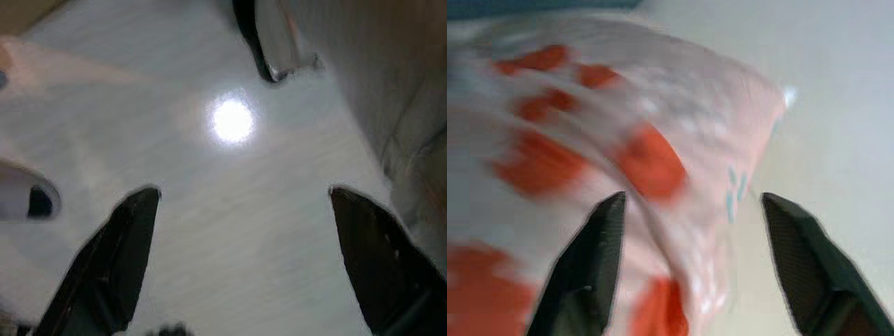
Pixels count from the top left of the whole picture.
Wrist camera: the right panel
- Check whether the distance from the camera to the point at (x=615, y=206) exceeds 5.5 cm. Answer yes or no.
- yes
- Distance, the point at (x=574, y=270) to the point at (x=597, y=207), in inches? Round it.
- My estimate is 1 in.
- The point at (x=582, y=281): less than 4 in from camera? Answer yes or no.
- yes
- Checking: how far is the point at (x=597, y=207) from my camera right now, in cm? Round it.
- Roughly 10 cm from the viewpoint.
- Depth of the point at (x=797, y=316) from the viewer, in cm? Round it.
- Approximately 9 cm.
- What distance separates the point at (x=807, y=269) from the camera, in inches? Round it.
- The camera is 3 in from the point at (x=807, y=269).
